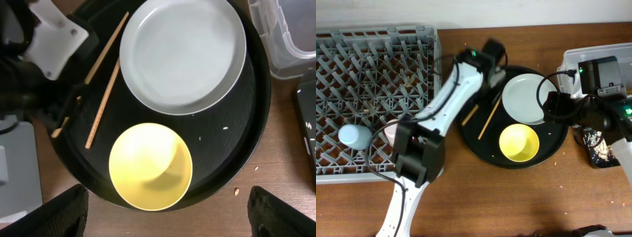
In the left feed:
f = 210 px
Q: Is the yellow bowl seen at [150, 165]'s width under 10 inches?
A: yes
